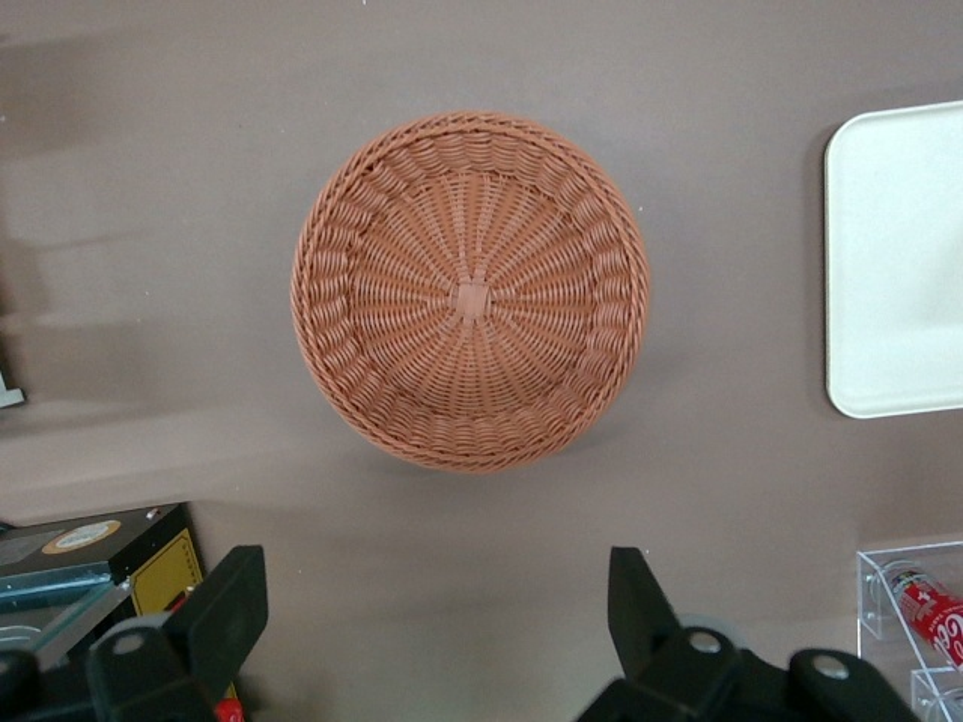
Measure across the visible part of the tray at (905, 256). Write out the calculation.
Actual size ≈ 26.6 cm
Edges: (893, 110), (893, 415)
Size in pixels = 415 − 110 = 305 px
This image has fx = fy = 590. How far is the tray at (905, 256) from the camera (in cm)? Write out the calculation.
Distance from the camera = focal length × actual size ÷ size in pixels = 590 × 26.6 ÷ 305 = 51.5 cm
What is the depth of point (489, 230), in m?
0.508
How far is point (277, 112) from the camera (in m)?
0.504
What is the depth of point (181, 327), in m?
0.544
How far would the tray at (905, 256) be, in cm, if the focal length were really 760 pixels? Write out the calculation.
Distance from the camera = focal length × actual size ÷ size in pixels = 760 × 26.6 ÷ 305 = 66.3 cm
